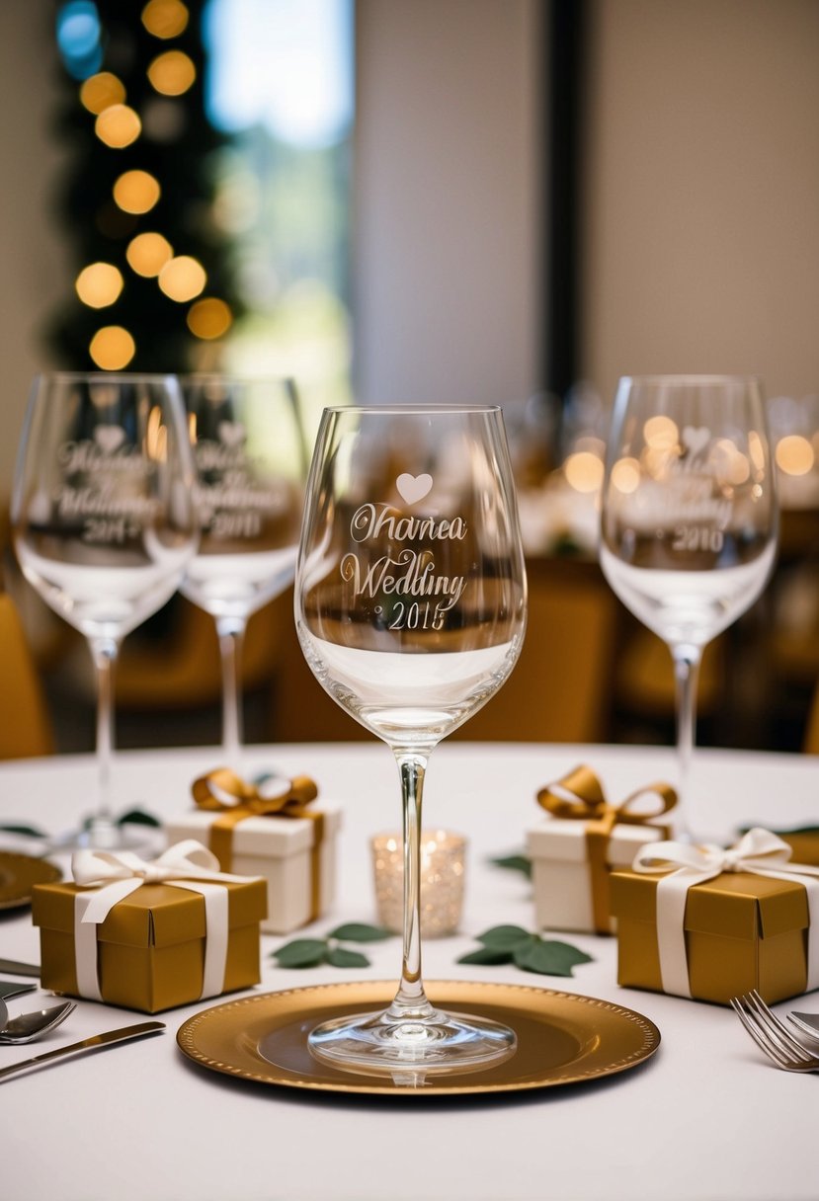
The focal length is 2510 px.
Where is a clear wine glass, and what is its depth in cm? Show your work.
Pixel: (411, 651)
Edges: (411, 406), (416, 1079)
Size in the image = sqrt((416 - 411)**2 + (1079 - 406)**2) = 673 px
True size ~ 21.7 cm
Depth = focal length * true size / size in the image = 2510 * 21.7 / 673 = 80.9 cm
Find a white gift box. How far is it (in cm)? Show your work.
Pixel: (277, 860)
Edges: (183, 815), (334, 889)
Size in the image = sqrt((334 - 183)**2 + (889 - 815)**2) = 168 px
True size ~ 6.7 cm
Depth = focal length * true size / size in the image = 2510 * 6.7 / 168 = 100.1 cm
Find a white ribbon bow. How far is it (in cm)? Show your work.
Pixel: (131, 878)
Edges: (74, 905), (246, 882)
Size in the image = sqrt((246 - 74)**2 + (905 - 882)**2) = 174 px
True size ~ 6.2 cm
Depth = focal length * true size / size in the image = 2510 * 6.2 / 174 = 89.4 cm
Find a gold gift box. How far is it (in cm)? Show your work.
Pixel: (149, 943)
Edges: (40, 948), (257, 940)
Size in the image = sqrt((257 - 40)**2 + (948 - 940)**2) = 217 px
True size ~ 7.6 cm
Depth = focal length * true size / size in the image = 2510 * 7.6 / 217 = 87.9 cm
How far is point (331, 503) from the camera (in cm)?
81.6
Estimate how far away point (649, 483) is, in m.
1.082
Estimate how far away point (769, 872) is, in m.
0.909
